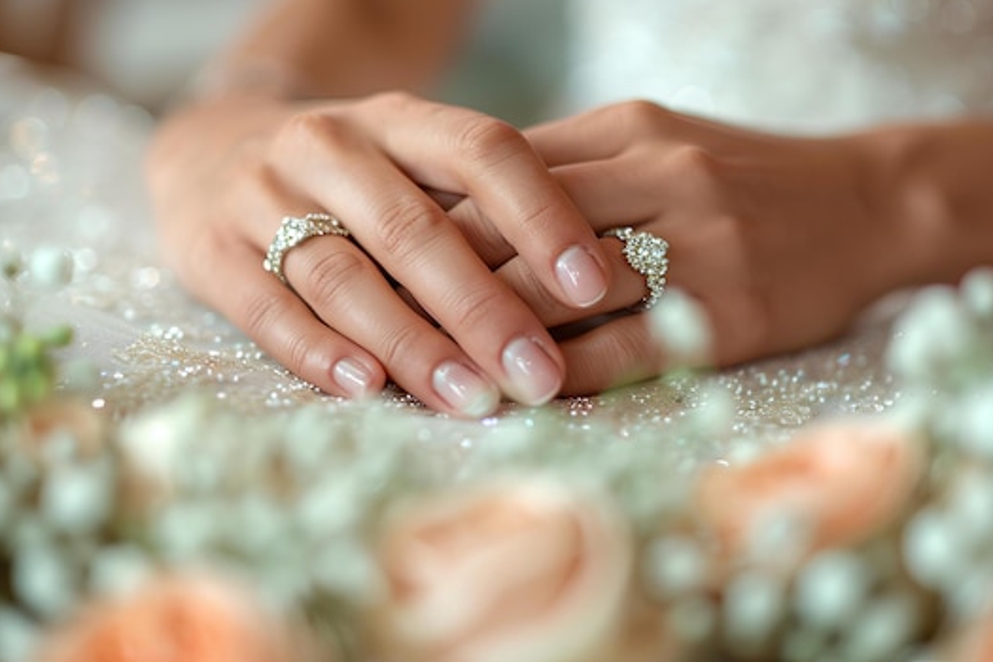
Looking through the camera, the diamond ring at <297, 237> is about 632 millimeters away.
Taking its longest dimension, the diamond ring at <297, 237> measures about 26 millimeters.
